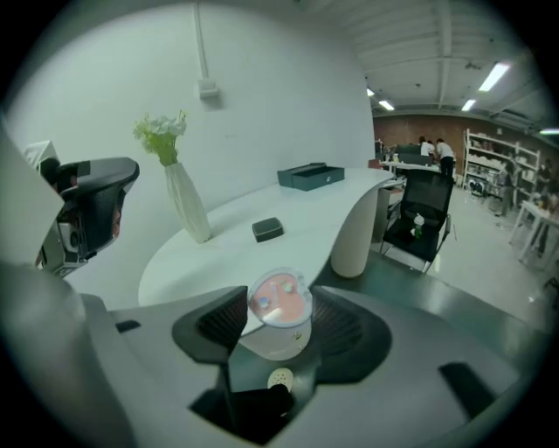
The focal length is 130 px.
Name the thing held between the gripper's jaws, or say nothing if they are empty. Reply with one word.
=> Container
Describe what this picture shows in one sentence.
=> A gripper holds a small round container in front of a curved white table with a vase of flowers and dark boxes on it, with people and shelves in a workshop behind.
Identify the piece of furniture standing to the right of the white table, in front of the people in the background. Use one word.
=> Chair
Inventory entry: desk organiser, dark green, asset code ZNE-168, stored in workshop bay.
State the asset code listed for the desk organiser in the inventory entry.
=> The asset code listed for the desk organiser is ZNE-168.
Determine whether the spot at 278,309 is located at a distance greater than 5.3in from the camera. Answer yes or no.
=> No.
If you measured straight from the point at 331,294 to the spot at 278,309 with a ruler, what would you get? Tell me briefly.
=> Straight line: 1.9in.
